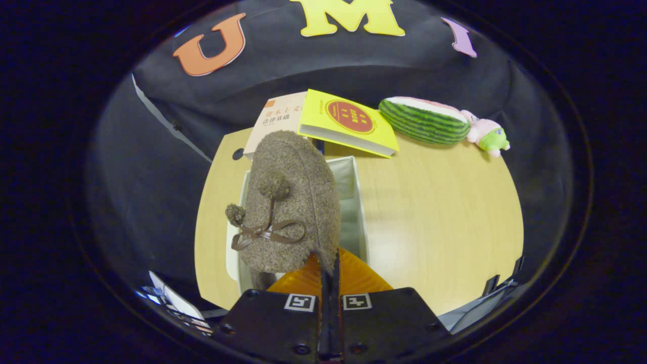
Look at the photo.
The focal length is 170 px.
point [215, 91] camera depth = 43.2 centimetres
depth reading for the wooden table at [440, 211] = 35.1 centimetres
depth of point [325, 92] = 53.2 centimetres
point [215, 91] distance from point [257, 75] = 20.2 centimetres
point-to-point distance point [260, 137]–the wooden table at [440, 211] = 51.3 centimetres
point [260, 137] camera distance = 38.7 centimetres
depth of point [287, 77] = 45.0 centimetres
